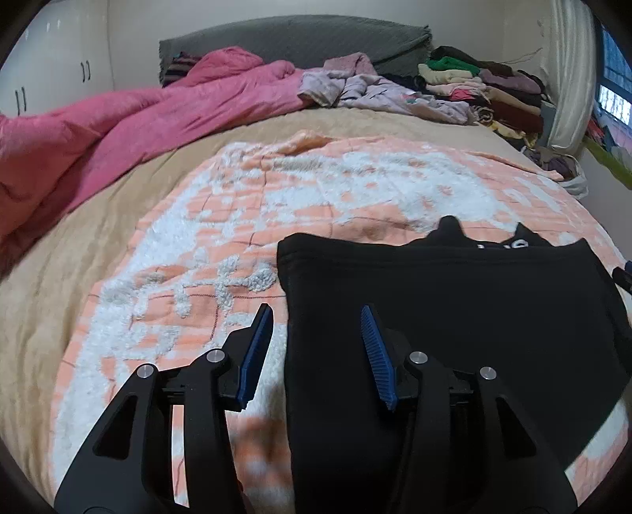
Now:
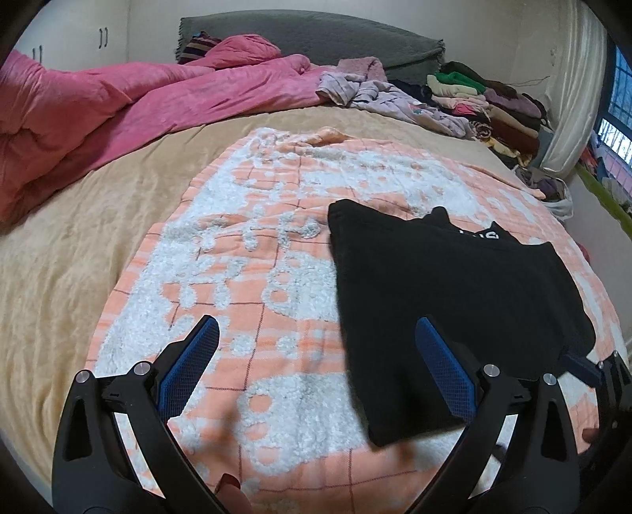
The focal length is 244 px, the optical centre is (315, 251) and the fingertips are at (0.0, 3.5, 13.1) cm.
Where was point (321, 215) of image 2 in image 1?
[276, 255]
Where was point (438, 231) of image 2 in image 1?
[450, 254]
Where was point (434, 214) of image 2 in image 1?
[440, 228]
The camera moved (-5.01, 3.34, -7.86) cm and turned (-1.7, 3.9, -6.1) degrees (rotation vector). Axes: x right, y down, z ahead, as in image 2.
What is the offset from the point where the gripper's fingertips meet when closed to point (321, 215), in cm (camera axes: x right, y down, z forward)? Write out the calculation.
Same point in image 1: (276, 255)
Lens distortion: small
Corrected for the turn = (276, 255) rotated by (1.7, -3.9, 6.1) degrees = (259, 243)
Disparity in x = 259 - 321 = -62 px
Pixels from centre = 259 - 315 = -56 px
Depth = (focal length * move right - pixels from centre * move ahead) / disparity = (244 * (-5.01) - (-56) * (-7.86)) / (-62) = (-1222.44 - 440.16) / (-62) = -1662.6 / (-62) = 26.8 cm
Right of the camera = (x - centre x) * depth / focal length = (321 - 315) * 26.8 / 244 = 0.7 cm
Down from the camera = (y - centre y) * depth / focal length = (215 - 251) * 26.8 / 244 = -4.0 cm
Offset = (right, down, depth) - fingertips = (0.7, -4.0, 26.8) - (0.0, 3.5, 13.1) = (0.7, -7.5, 13.7) cm
Would the fingertips close on that exact spot? no
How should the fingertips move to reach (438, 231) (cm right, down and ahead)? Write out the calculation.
Same point in image 1: (450, 254)
Lens distortion: too large to triangulate
Depth by eye: about 26.7 cm
Right of the camera: about 14.8 cm
Down from the camera: about -2.4 cm
Offset = (right, down, depth) - fingertips = (14.8, -2.4, 26.7) - (0.0, 3.5, 13.1) = (14.8, -5.9, 13.6) cm
Would the fingertips close on that exact spot? no
